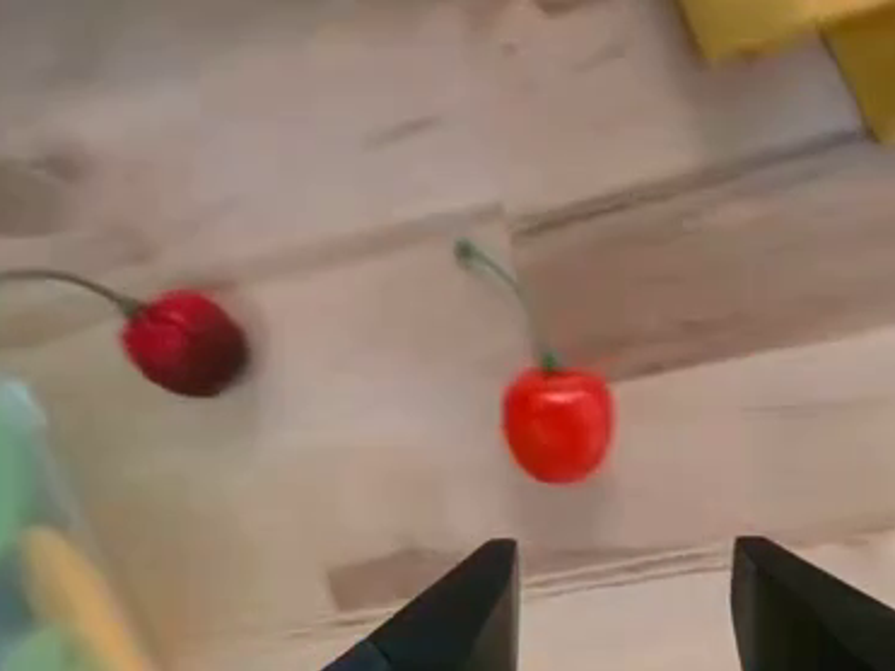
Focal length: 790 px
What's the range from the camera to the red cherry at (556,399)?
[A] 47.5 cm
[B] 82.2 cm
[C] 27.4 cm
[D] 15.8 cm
[D] 15.8 cm

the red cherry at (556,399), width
2.2 cm

